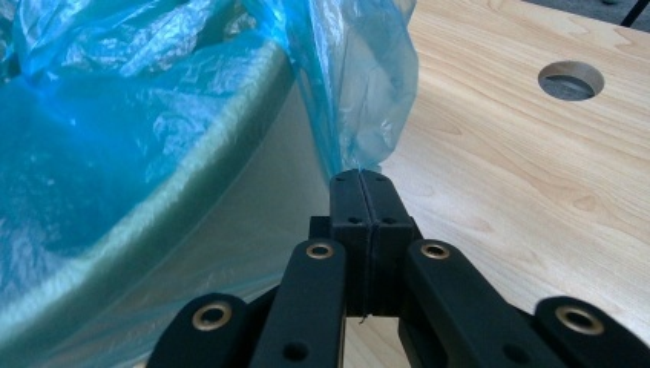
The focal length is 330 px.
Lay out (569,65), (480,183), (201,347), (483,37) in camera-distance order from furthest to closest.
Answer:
(483,37) > (569,65) > (480,183) > (201,347)

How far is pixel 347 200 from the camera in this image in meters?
0.09

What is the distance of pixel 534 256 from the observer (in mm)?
228

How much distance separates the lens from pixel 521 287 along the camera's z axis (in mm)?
221

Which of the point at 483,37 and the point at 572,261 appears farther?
the point at 483,37

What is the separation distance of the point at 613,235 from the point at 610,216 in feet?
0.04

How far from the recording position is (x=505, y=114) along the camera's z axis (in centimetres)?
29.1

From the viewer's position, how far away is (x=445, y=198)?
264 mm

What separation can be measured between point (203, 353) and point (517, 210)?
0.26 m

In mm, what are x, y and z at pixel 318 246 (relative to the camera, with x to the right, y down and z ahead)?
(-1, 14, 74)

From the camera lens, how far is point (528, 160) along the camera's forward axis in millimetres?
265

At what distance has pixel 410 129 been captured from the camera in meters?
0.30

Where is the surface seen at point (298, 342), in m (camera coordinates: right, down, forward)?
(-0.004, 0.024, 0.049)

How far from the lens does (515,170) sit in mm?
263

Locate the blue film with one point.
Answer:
[361, 98]

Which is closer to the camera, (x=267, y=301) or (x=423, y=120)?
(x=267, y=301)

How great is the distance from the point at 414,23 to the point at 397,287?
1.220 feet

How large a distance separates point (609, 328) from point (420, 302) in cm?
2.9
